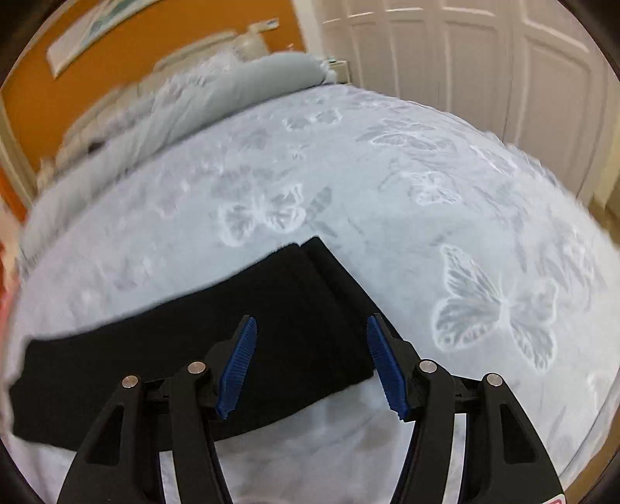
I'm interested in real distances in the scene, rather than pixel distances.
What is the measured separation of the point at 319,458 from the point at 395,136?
42.4 centimetres

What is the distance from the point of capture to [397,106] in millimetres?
432

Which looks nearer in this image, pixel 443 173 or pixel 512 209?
pixel 512 209

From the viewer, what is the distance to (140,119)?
2.731 feet

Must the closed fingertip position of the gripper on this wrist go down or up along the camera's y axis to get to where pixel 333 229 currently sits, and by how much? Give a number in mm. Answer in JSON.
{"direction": "up", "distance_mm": 68}

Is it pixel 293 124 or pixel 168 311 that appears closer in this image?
pixel 168 311

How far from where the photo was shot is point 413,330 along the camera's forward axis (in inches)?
6.47

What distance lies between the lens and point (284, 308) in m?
0.180

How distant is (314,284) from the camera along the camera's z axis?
18.5 centimetres

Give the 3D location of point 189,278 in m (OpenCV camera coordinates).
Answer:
(-0.136, 0.019, 0.244)

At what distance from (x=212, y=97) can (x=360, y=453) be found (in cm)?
87.2

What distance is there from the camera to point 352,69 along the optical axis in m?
1.374

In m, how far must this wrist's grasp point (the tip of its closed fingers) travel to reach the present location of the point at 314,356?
0.040

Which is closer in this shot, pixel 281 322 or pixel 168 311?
pixel 281 322

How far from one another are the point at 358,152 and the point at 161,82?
164.1cm

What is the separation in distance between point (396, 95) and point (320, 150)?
4.293 feet

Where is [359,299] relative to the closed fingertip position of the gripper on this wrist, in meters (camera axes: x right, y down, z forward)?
(0.035, -0.008, 0.046)

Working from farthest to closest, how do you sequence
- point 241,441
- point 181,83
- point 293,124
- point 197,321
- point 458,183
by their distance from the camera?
point 181,83
point 293,124
point 458,183
point 197,321
point 241,441

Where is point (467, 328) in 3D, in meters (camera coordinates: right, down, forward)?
(0.122, 0.053, 0.153)

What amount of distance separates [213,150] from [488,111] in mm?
1110

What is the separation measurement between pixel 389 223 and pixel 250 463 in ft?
0.810

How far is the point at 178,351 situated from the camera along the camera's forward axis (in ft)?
0.578

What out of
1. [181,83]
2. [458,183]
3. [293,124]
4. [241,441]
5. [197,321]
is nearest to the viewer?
[241,441]

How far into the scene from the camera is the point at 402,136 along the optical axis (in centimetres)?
33.7

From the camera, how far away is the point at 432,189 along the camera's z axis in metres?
0.250

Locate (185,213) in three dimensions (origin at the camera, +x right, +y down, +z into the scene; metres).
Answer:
(-0.194, -0.074, 0.332)

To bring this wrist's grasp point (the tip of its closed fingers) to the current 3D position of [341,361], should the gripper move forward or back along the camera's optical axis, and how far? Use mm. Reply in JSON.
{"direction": "forward", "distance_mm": 23}
